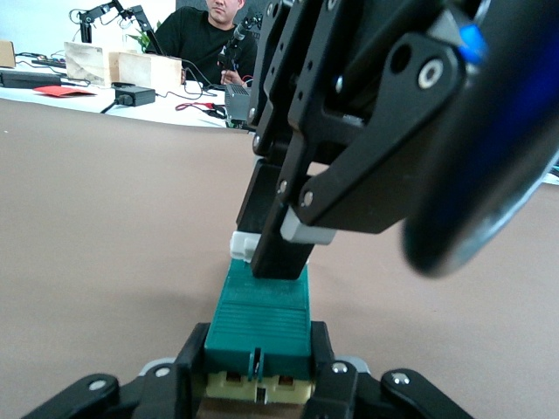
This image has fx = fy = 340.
In the end effector frame, what up/down move lines me up with the green block at pixel (258, 335)? -> Looking through the wrist camera, the vertical separation between the gripper's forward line and the green block at pixel (258, 335) is 1.7 cm up.
Tell me the distance from the viewpoint to the green block at pixel (258, 335). -> The distance from the camera to the green block at pixel (258, 335) comes out to 13.2 cm.
